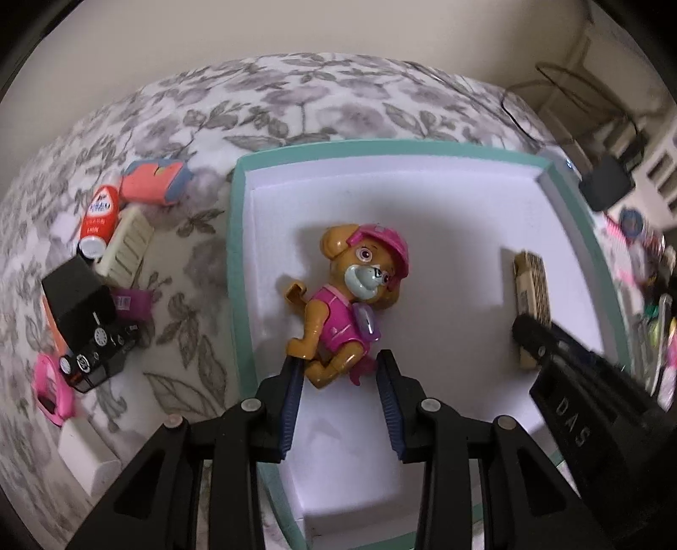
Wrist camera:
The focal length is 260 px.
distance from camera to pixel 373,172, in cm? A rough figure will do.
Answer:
Around 17 centimeters
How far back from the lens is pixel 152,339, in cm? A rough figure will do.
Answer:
Around 13 centimeters
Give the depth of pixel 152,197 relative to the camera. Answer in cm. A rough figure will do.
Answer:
Around 14 centimeters
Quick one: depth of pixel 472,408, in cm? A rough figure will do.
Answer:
Around 13 centimeters
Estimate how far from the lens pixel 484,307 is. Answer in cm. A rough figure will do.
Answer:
Around 15 centimeters
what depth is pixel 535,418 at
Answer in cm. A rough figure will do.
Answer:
Around 12 centimeters
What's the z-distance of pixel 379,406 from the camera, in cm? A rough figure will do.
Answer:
Around 12 centimeters
